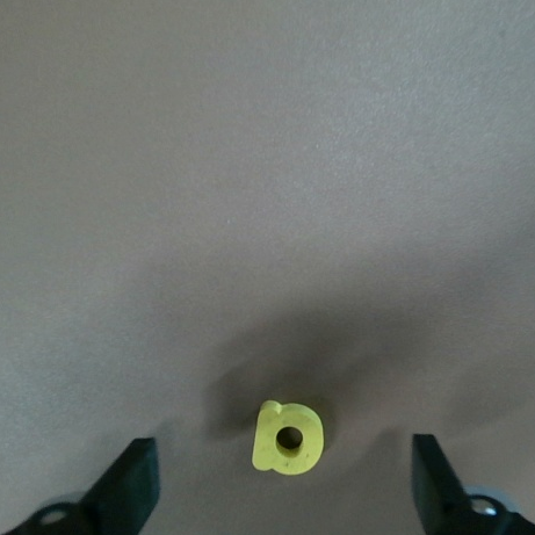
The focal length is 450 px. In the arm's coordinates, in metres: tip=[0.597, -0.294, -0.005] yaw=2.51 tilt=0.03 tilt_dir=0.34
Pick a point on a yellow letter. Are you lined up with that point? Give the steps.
Yellow letter: at (286, 436)
Going straight down, the gripper lands at: (286, 446)
Gap right in the picture ≈ -0.001 m
Gap up in the picture ≈ 0.002 m
Picture right, in the arm's axes = (cos(yaw), sin(yaw)) = (cos(2.51), sin(2.51)) = (-0.807, 0.590)
Picture up, in the arm's axes = (-sin(yaw), cos(yaw)) = (-0.590, -0.807)
Move = gap right · picture right + gap up · picture up = -0.001 · (-0.807, 0.590) + 0.002 · (-0.590, -0.807) = (0.000, -0.002) m
Goal = tip + move = (0.597, -0.294) + (0.000, -0.002) = (0.597, -0.296) m
Length of the move = √(0.000² + (-0.002)²) = 0.002 m
Lined up (within 0.02 m)? 0.002 < 0.02, so yes
